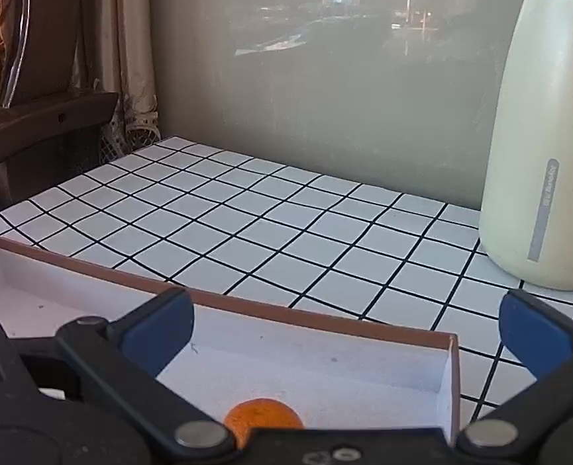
### Of the surface at (x=37, y=89) and the surface at (x=297, y=216), is the latter farther from the camera? Reply YES or NO.
NO

### What's the range from the camera to the surface at (x=234, y=215)? Use inches. Roughly is fine.
18 inches.

### distance camera the surface at (x=138, y=180)
Use inches. Roughly is fine.
21 inches.

### distance camera the surface at (x=377, y=361)
Use inches. Roughly is fine.
About 10 inches from the camera.

